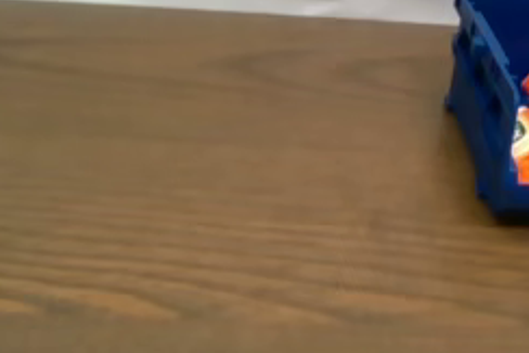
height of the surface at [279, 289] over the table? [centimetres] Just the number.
0.0

